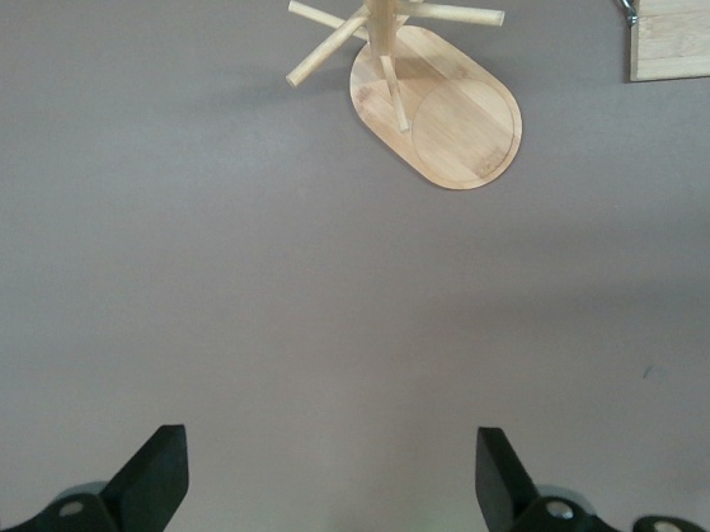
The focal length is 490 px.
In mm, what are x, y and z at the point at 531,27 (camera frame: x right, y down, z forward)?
(203, -275, 562)

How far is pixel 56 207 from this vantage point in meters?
0.634

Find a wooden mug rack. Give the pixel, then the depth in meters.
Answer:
(433, 99), 0.575 meters

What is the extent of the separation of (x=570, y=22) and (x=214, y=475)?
2.413 feet

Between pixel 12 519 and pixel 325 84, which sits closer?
pixel 325 84

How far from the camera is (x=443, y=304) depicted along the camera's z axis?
2.045ft

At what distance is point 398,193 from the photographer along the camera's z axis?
604 millimetres

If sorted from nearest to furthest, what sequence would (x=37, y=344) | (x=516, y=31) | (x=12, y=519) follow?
(x=516, y=31) < (x=37, y=344) < (x=12, y=519)

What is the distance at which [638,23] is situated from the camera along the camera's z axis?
54.2 centimetres

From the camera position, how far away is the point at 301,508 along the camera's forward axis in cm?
68.5

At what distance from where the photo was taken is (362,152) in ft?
1.965

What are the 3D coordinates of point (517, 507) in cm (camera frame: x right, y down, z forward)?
(3.8, 5.6, 11.3)

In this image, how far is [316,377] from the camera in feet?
2.135

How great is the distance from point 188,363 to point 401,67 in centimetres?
46.3

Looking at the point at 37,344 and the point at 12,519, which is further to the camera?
the point at 12,519

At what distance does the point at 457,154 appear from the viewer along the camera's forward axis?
0.583 metres

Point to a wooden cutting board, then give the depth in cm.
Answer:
[700,37], 53.9 cm

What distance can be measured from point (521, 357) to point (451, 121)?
30.9cm

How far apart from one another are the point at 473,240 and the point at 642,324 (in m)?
0.240
